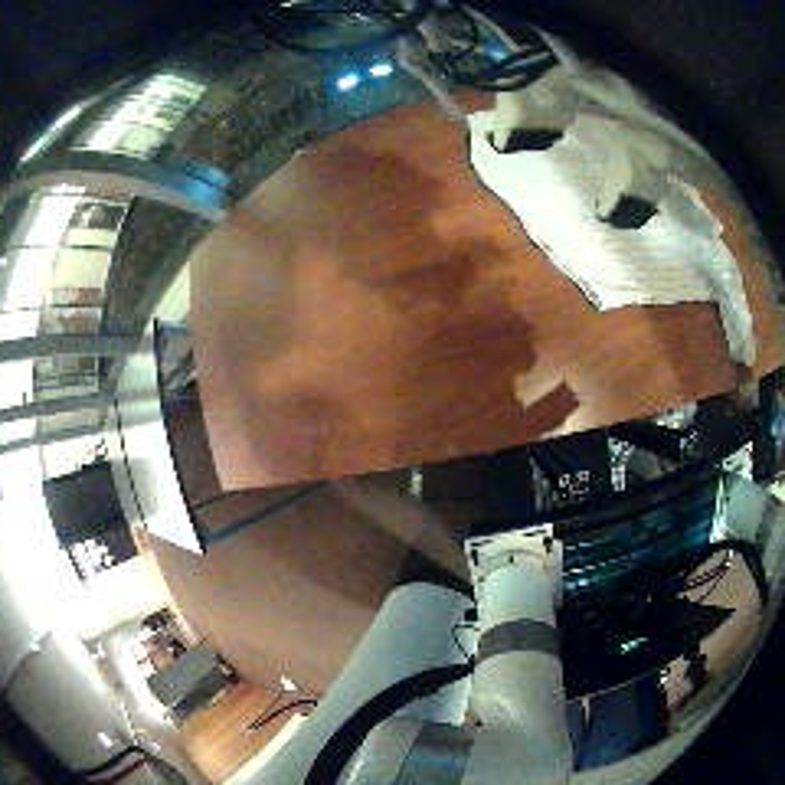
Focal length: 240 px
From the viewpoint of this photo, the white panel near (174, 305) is 682 millimeters away.
